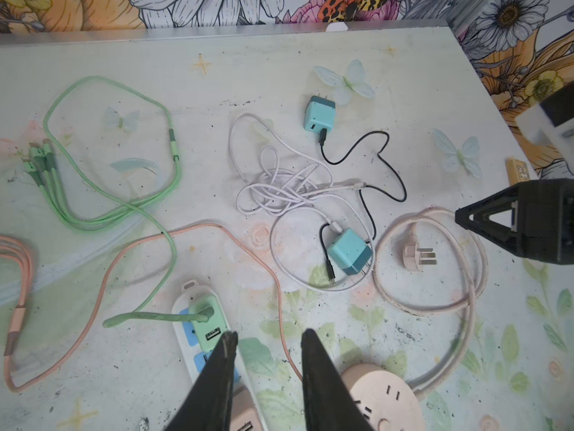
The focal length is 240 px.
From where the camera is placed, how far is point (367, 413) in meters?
0.27

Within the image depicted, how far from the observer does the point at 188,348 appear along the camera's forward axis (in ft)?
0.78

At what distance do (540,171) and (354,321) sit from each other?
569 millimetres

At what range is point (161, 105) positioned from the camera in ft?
1.06

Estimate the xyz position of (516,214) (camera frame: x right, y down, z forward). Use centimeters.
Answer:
(21.6, -0.2, 24.7)

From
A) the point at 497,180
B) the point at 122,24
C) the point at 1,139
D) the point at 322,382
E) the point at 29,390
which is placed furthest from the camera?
the point at 497,180

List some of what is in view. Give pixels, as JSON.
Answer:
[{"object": "power strip", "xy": [182, 302]}]

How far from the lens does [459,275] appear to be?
0.39m

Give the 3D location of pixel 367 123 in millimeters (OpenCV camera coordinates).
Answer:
(136, -149, 425)

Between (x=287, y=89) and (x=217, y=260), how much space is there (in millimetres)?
280

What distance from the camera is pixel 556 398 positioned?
0.38 metres

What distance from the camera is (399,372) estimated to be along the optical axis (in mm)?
324

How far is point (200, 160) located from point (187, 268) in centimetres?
13.5

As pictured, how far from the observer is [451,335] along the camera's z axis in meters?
0.36

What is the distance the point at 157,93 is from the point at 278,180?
20.8 cm

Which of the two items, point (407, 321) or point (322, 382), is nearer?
point (322, 382)

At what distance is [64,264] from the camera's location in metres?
0.25

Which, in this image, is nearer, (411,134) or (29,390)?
(29,390)
